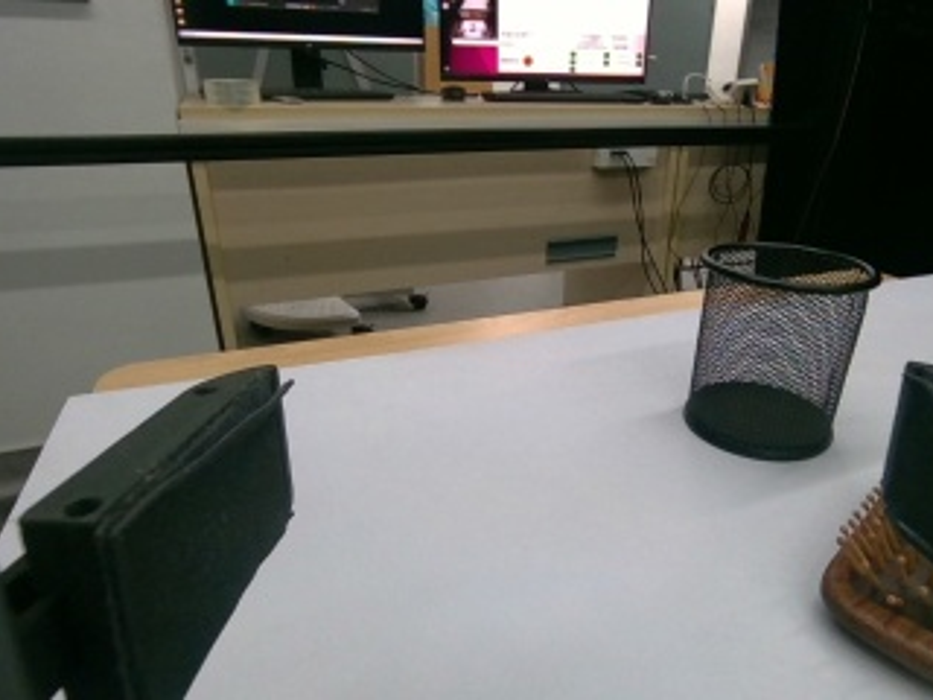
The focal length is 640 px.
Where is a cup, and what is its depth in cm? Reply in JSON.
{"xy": [785, 304], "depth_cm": 30.7}
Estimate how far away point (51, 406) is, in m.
1.302
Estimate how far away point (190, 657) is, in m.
0.068
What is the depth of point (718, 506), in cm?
30.1
